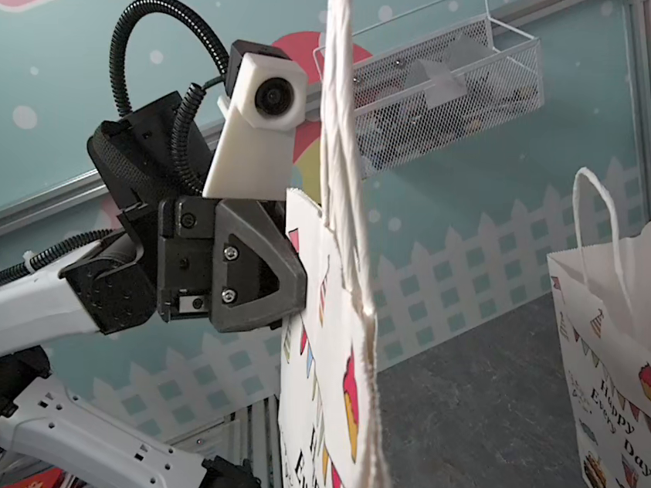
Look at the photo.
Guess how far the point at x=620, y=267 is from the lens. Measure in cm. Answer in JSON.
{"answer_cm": 42.6}
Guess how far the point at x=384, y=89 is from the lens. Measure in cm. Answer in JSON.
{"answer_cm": 71.6}
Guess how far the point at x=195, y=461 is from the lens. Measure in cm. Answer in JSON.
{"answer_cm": 55.1}
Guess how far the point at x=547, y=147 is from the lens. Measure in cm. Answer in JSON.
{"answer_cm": 81.3}
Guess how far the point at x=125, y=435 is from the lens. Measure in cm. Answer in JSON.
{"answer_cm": 53.8}
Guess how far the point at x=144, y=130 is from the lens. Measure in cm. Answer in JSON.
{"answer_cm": 34.4}
